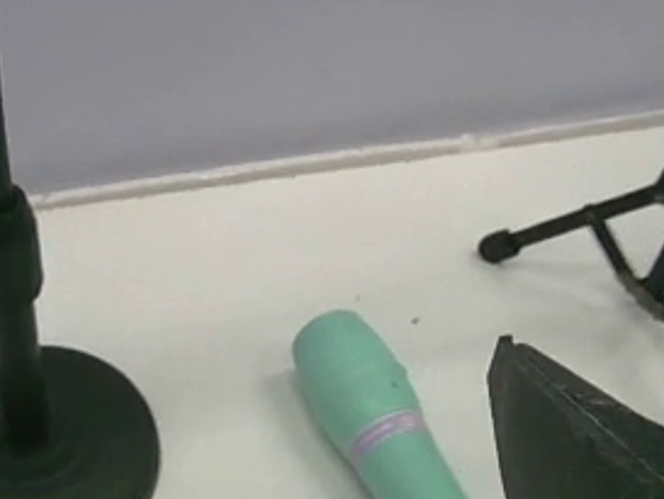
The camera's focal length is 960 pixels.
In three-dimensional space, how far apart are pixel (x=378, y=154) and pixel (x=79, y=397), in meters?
0.262 metres
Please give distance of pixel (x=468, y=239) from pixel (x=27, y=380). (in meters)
0.275 metres
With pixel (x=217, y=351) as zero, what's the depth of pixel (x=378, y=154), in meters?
0.133 metres
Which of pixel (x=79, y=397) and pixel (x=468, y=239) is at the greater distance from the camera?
pixel (x=468, y=239)
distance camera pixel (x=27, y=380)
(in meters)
0.363 metres
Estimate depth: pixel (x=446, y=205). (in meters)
0.568 metres
